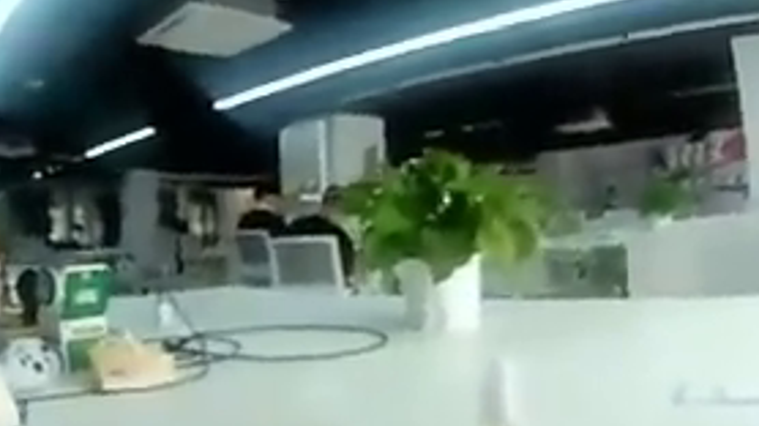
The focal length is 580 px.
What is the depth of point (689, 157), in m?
5.136
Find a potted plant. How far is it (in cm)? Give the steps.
Location: (443, 211)
Endpoints: (383, 270), (543, 200)
Size in the image = sqrt((543 - 383)^2 + (270 - 200)^2) = 175 px
Real size ≈ 30.9 cm
Distance from the camera = focal length * real size / size in the image = 580 * 30.9 / 175 = 102.4 cm
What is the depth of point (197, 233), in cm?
531.3
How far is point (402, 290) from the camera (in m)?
1.047
